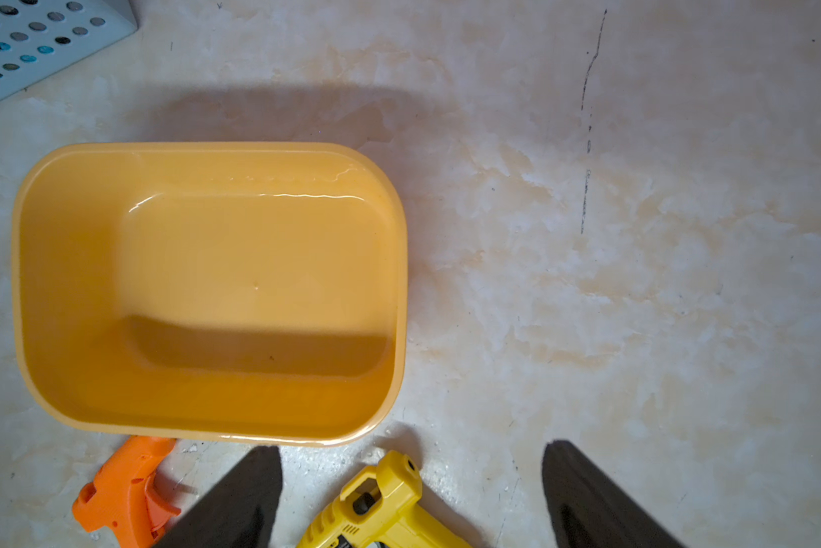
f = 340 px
If the orange glue gun seen at (120, 501) switched sides relative to the gripper, would it end up on the camera's left?
a: yes
b: no
Answer:
b: no
Sweeping your eyes across the image from left to right, which do you reach first, the orange glue gun seen at (120, 501) or the yellow glue gun seen at (376, 512)?
a: the orange glue gun
b: the yellow glue gun
Answer:
a: the orange glue gun
